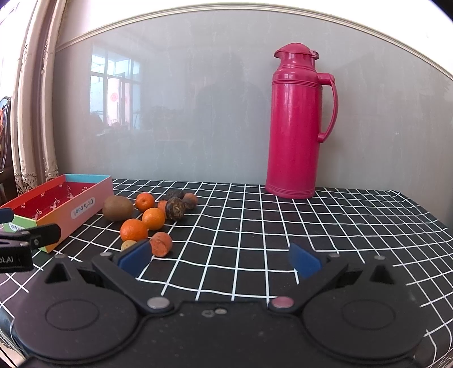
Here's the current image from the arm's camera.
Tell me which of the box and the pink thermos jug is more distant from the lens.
The pink thermos jug.
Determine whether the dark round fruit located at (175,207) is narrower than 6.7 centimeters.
Yes.
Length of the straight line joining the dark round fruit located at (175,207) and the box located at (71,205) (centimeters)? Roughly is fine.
19 centimeters.
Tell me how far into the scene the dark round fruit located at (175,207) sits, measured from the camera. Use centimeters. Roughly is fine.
36 centimeters.
